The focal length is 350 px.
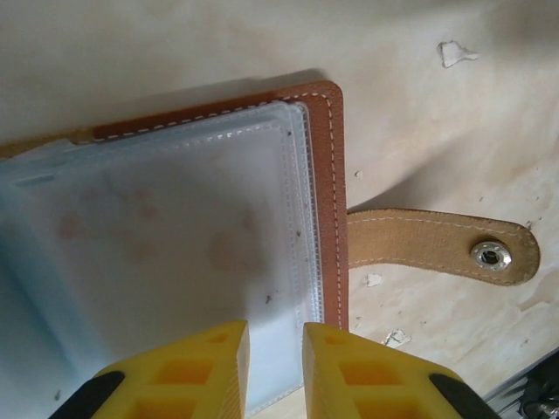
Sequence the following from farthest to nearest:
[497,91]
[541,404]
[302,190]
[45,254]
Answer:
1. [541,404]
2. [497,91]
3. [302,190]
4. [45,254]

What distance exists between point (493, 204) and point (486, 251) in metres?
0.048

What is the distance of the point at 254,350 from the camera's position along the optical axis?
0.341 feet

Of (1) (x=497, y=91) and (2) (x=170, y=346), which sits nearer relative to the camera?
(2) (x=170, y=346)

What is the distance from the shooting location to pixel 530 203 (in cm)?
14.9

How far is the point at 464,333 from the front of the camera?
0.174 metres

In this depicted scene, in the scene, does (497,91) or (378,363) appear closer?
(378,363)

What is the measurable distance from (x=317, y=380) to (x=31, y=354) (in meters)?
0.063

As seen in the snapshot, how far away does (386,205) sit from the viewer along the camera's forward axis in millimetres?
114

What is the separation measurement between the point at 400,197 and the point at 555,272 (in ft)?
0.452

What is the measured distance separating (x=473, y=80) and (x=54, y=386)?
14.3 centimetres

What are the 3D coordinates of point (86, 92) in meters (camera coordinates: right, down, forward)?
(-0.038, -0.024, 0.068)

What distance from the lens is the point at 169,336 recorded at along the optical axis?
0.088 metres

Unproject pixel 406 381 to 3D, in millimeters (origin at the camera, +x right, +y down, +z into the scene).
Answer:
(24, 31, 62)

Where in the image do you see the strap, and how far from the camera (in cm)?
(427, 244), 10.9 cm

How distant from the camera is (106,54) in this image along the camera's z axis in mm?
67

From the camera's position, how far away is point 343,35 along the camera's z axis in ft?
0.277

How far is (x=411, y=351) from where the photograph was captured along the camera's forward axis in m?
0.161
